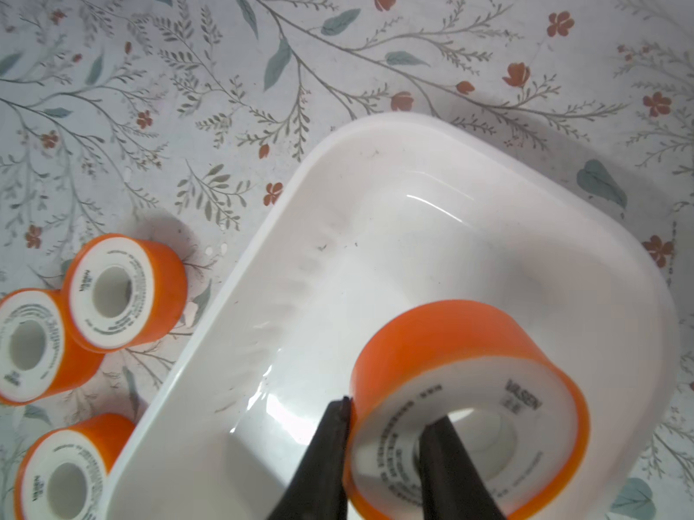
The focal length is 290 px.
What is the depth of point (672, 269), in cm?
16.3
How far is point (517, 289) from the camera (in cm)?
17.3
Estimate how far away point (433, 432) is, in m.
0.078
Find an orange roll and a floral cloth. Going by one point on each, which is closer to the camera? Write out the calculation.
Orange roll: pixel (125, 283), depth: about 20.4 cm
Floral cloth: pixel (151, 113), depth: about 23.1 cm
Depths: 20.4 < 23.1
Closer to the camera: orange roll
